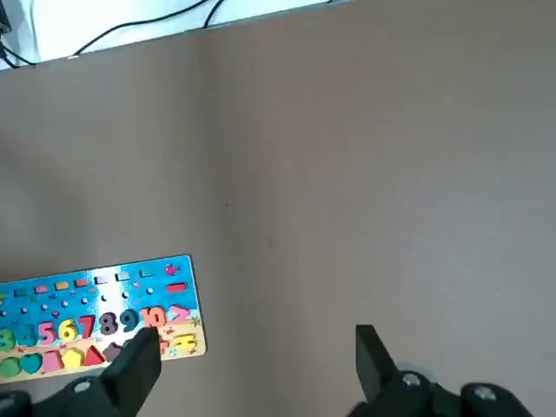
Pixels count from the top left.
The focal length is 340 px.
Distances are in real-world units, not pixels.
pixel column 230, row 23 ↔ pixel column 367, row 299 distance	527 mm
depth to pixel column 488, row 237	561 mm
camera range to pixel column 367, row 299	575 mm
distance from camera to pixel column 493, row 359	566 mm
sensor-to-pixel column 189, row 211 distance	586 mm
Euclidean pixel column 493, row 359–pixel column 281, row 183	469 mm
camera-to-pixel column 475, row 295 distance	565 mm
